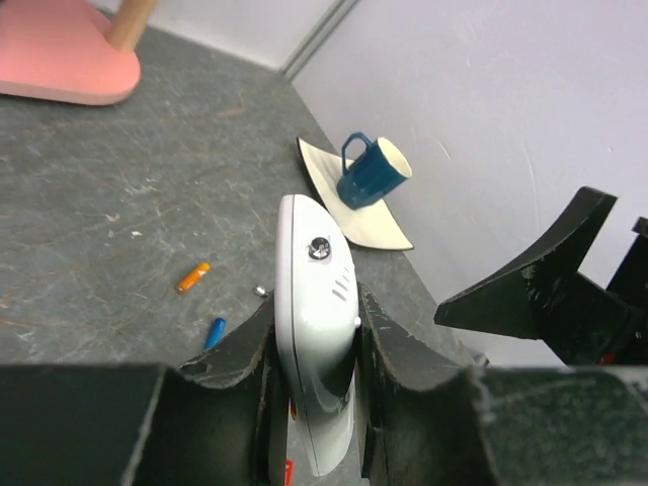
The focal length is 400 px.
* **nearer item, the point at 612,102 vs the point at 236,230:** point at 236,230
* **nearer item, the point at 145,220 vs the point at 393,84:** point at 145,220
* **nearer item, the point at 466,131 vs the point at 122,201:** point at 122,201
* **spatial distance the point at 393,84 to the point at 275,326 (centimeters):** 77
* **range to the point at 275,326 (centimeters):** 9
